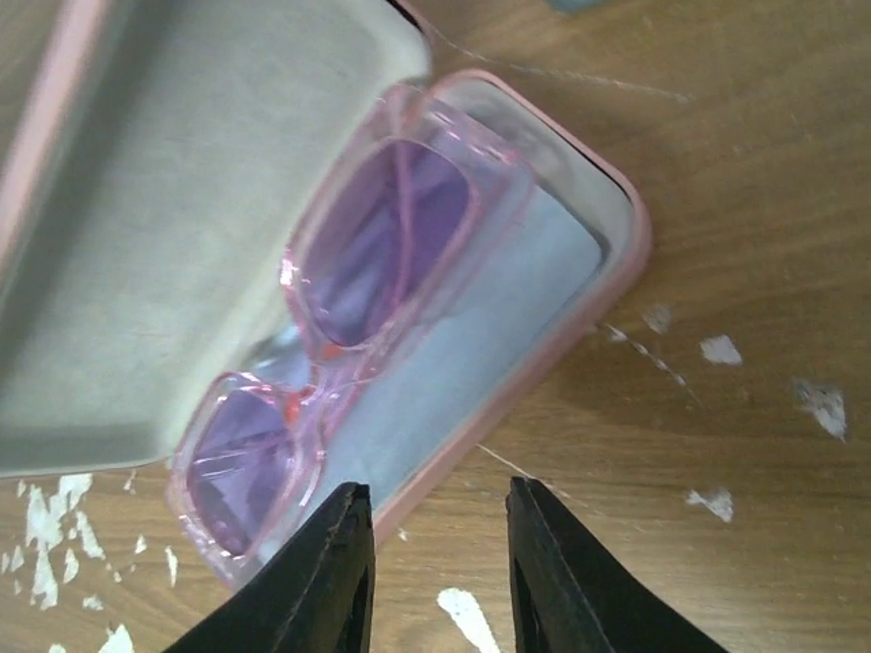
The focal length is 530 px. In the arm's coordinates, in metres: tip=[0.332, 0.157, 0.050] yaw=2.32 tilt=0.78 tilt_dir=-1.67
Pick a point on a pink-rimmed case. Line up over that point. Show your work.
Pink-rimmed case: at (185, 125)
Where the gripper would land: (532, 476)
Gap right in the image ≈ -0.055 m
Gap up in the image ≈ 0.081 m
Image right, in the arm's axes = (cos(yaw), sin(yaw)) = (cos(2.32), sin(2.32)) = (-0.681, 0.732)
Image up, in the arm's axes = (-sin(yaw), cos(yaw)) = (-0.732, -0.681)
Move = gap right * image right + gap up * image up = -0.055 * (-0.681, 0.732) + 0.081 * (-0.732, -0.681) = (-0.022, -0.095) m
Goal = tip + move = (0.332, 0.157) + (-0.022, -0.095) = (0.310, 0.062) m
Length of the move = sqrt((-0.022)^2 + (-0.095)^2) = 0.098 m
Lined up to begin with (within 0.02 m)? 0.098 >= 0.02, so no
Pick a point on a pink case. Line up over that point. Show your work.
Pink case: at (101, 434)
Where the gripper would land: (532, 476)
Gap right in the image ≈ -0.129 m
Gap up in the image ≈ 0.008 m
Image right, in the arm's axes = (cos(yaw), sin(yaw)) = (cos(2.32), sin(2.32)) = (-0.681, 0.732)
Image up, in the arm's axes = (-sin(yaw), cos(yaw)) = (-0.732, -0.681)
Move = gap right * image right + gap up * image up = -0.129 * (-0.681, 0.732) + 0.008 * (-0.732, -0.681) = (0.082, -0.100) m
Goal = tip + move = (0.332, 0.157) + (0.082, -0.100) = (0.414, 0.057) m
Length of the move = sqrt(0.082^2 + (-0.100)^2) = 0.129 m
Lined up to begin with (within 0.02 m)? 0.129 >= 0.02, so no
